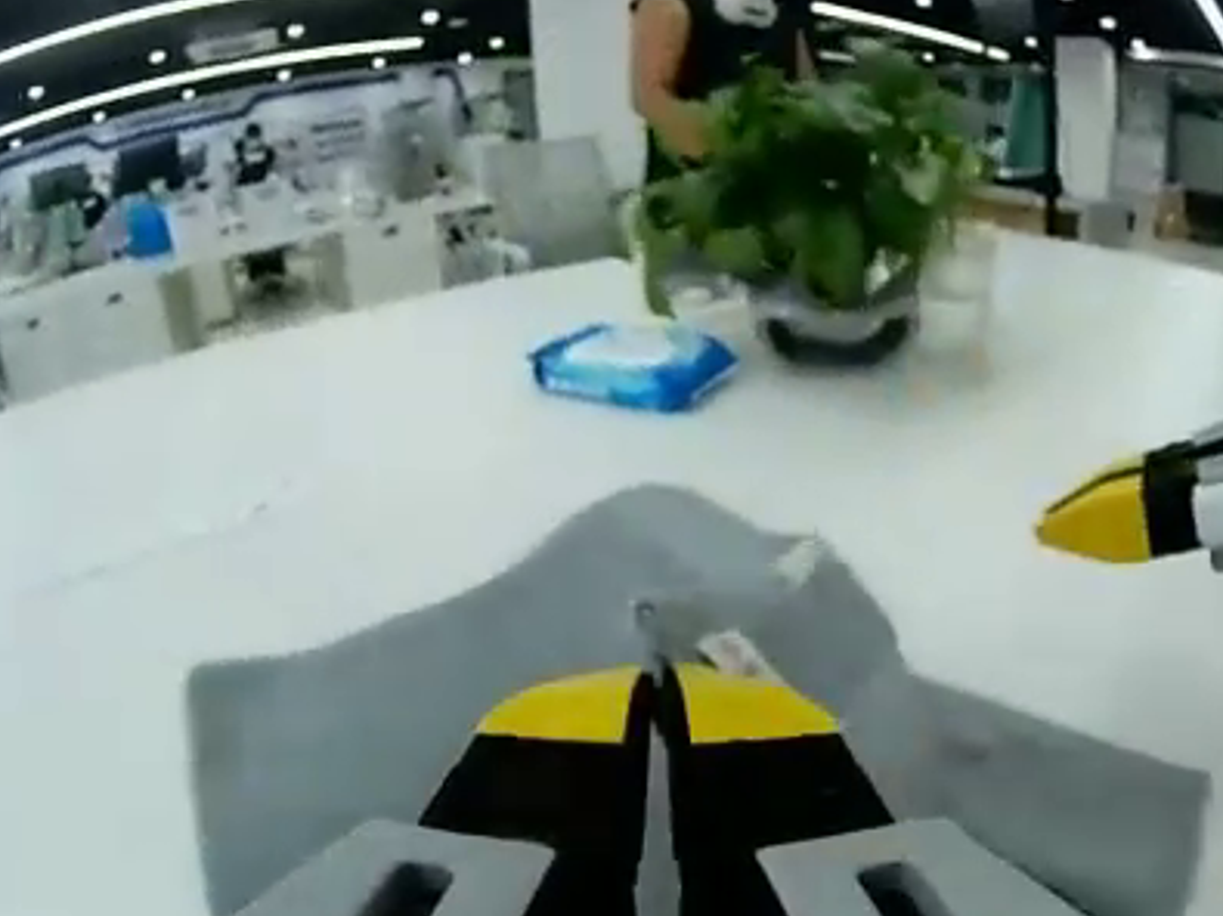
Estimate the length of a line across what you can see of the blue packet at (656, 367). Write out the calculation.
True size ≈ 18.8 cm
Edges: (533, 362), (734, 371)
Size in the image = √((734 − 533)² + (371 − 362)²) = 201 px
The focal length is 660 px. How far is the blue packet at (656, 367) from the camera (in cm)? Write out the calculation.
Depth = focal length × true size / size in the image = 660 × 18.8 / 201 = 61.7 cm
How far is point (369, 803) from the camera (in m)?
0.206
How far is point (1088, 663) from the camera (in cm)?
24.5
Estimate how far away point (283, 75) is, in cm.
473.7
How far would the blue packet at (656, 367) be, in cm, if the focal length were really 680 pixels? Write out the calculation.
Depth = focal length × true size / size in the image = 680 × 18.8 / 201 = 63.6 cm
